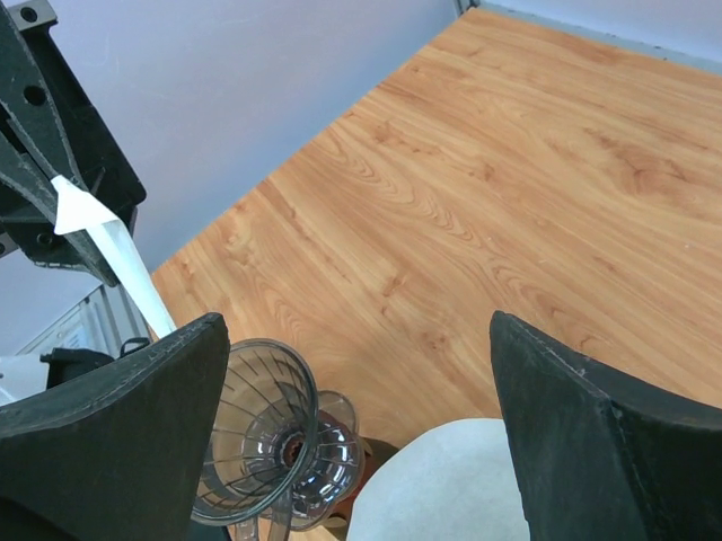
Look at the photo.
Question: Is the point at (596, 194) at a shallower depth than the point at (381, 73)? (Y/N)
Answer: Y

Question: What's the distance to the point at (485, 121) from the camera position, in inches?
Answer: The depth is 24.9 in.

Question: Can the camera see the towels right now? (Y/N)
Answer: N

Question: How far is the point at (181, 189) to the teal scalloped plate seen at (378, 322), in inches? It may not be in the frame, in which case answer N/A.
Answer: N/A

